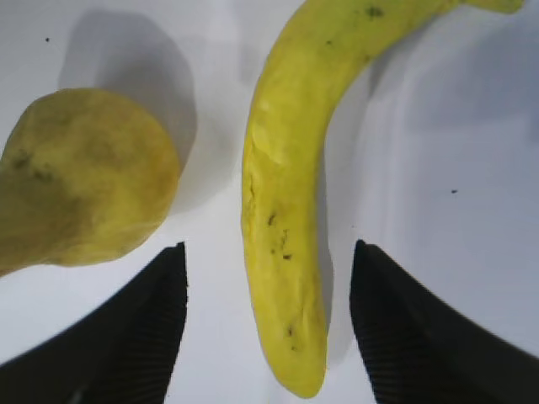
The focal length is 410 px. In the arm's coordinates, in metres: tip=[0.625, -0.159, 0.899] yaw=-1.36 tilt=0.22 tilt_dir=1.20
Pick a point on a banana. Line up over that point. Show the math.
Banana: at (283, 227)
Where the gripper would land: (284, 222)
Gap right in the picture ≈ 0.000 m
Gap up in the picture ≈ -0.002 m
Picture right, in the arm's axes = (cos(yaw), sin(yaw)) = (cos(-1.36), sin(-1.36)) = (0.209, -0.978)
Picture up, in the arm's axes = (-sin(yaw), cos(yaw)) = (0.978, 0.209)
Move = gap right × picture right + gap up × picture up = 0.000 × (0.209, -0.978) + (-0.002) × (0.978, 0.209) = (-0.002, 0.000) m
Target = tip + move = (0.625, -0.159) + (-0.002, 0.000) = (0.623, -0.159) m
Length of the move = √((-0.002)² + 0.000²) = 0.002 m
Lined up already (within 0.02 m)? 0.002 < 0.02, so yes
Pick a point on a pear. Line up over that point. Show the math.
Pear: at (83, 193)
Where the gripper would land: (284, 222)
Gap right in the picture ≈ -0.066 m
Gap up in the picture ≈ 0.016 m
Picture right, in the arm's axes = (cos(yaw), sin(yaw)) = (cos(-1.36), sin(-1.36)) = (0.209, -0.978)
Picture up, in the arm's axes = (-sin(yaw), cos(yaw)) = (0.978, 0.209)
Move = gap right × picture right + gap up × picture up = -0.066 × (0.209, -0.978) + 0.016 × (0.978, 0.209) = (0.002, 0.068) m
Target = tip + move = (0.625, -0.159) + (0.002, 0.068) = (0.627, -0.091) m
Length of the move = √(0.002² + 0.068²) = 0.068 m
Lined up already (within 0.02 m)? 0.068 ≥ 0.02, so no
